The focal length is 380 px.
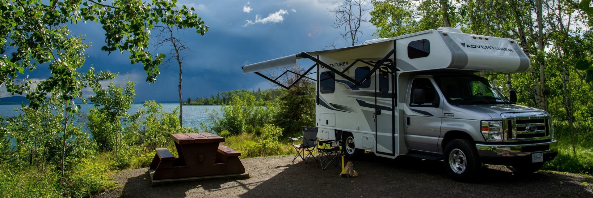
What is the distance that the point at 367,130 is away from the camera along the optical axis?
818 cm

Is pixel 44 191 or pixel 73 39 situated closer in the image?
pixel 44 191

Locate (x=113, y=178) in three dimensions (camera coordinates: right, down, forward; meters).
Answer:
(-3.59, 1.55, 7.43)

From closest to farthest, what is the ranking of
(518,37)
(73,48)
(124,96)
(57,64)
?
(57,64) < (73,48) < (124,96) < (518,37)

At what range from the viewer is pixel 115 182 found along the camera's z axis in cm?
698

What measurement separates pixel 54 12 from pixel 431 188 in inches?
251

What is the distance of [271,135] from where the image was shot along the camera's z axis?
491 inches

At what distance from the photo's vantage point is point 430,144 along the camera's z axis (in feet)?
22.8

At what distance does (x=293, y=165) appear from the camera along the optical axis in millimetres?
8695

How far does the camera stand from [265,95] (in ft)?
93.9

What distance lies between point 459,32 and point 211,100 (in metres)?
30.1

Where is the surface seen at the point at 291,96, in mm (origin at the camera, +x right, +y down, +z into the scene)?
(-291, -150, 21625)

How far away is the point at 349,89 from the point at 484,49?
2.89 m

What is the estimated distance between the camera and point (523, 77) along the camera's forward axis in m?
11.1

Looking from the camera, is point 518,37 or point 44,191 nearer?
point 44,191

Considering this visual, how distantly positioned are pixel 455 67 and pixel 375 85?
178 cm

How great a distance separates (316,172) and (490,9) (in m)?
10.4

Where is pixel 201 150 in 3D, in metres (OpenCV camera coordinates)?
(-1.71, 0.93, 6.82)

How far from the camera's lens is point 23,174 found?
6.84 m

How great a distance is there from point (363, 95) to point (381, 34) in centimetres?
1119

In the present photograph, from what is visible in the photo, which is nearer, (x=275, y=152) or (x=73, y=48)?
(x=73, y=48)

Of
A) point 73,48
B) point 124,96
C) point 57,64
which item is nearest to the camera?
point 57,64

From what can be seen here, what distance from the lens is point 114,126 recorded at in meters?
10.7
